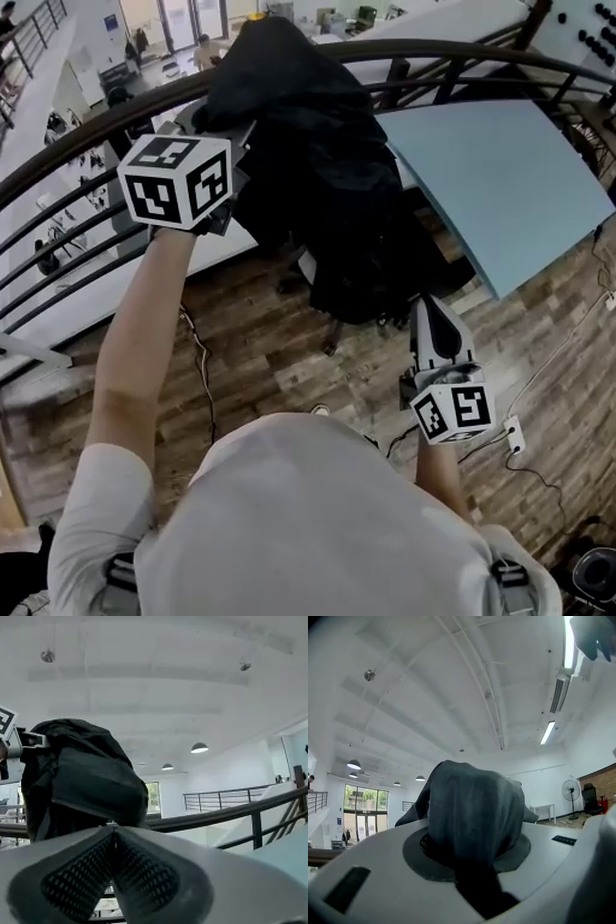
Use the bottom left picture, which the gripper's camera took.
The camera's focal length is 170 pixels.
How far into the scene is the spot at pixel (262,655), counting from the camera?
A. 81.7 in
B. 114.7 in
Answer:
B
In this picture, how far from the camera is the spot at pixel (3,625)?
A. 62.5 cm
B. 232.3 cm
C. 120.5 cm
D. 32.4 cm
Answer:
C
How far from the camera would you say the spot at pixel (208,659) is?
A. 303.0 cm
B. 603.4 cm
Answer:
A
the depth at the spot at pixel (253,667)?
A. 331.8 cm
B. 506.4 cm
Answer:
A
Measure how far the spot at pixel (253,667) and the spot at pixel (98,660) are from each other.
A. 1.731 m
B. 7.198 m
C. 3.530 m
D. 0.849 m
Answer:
C
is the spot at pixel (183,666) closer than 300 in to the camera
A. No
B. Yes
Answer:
B
